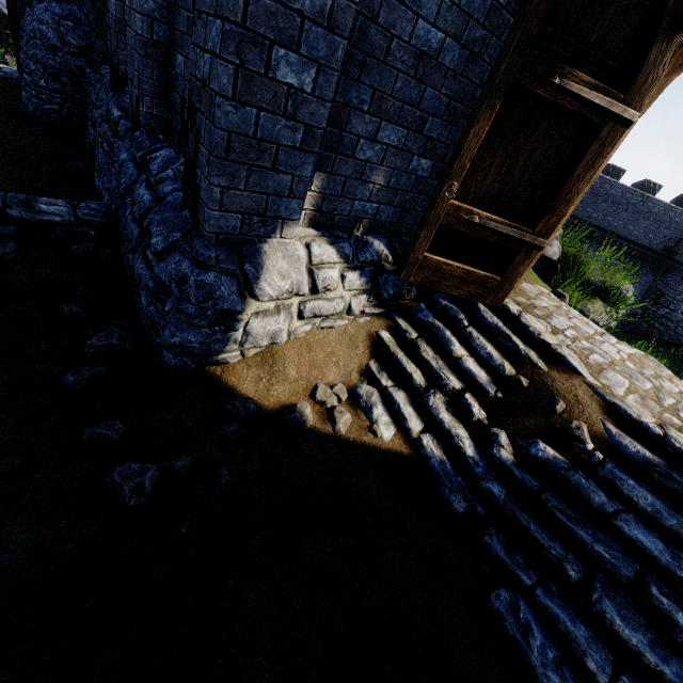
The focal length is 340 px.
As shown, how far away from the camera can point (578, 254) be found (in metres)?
7.91

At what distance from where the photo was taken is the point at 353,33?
261cm

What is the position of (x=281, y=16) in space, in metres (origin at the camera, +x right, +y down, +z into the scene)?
(-0.37, -1.99, 2.09)

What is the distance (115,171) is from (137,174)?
1212 millimetres

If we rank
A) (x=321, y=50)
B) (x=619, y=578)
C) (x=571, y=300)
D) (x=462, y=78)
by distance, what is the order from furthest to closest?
(x=571, y=300) → (x=462, y=78) → (x=619, y=578) → (x=321, y=50)

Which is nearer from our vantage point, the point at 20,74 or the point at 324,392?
the point at 324,392

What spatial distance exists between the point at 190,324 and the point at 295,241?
4.05 ft

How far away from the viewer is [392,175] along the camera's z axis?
3.67 meters

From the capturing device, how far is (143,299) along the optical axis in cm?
312

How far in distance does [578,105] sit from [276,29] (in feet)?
8.33

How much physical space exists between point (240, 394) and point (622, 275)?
862 cm

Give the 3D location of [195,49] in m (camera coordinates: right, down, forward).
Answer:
(-1.05, -2.11, 2.46)

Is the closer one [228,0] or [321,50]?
[228,0]

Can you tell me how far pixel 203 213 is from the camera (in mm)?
2734

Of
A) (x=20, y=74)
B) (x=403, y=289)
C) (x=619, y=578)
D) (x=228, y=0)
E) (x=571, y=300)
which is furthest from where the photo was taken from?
(x=20, y=74)

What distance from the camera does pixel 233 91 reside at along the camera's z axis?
7.25 ft

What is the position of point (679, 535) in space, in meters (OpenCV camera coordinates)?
(2.66, 1.53, 2.69)

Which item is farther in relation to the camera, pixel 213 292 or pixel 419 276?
pixel 419 276

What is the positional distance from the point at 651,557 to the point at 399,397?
2289 mm

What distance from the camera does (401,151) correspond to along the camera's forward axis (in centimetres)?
353

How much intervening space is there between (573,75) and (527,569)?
3.94m

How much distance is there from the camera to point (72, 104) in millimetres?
8141

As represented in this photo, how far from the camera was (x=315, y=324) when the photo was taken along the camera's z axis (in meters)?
3.65
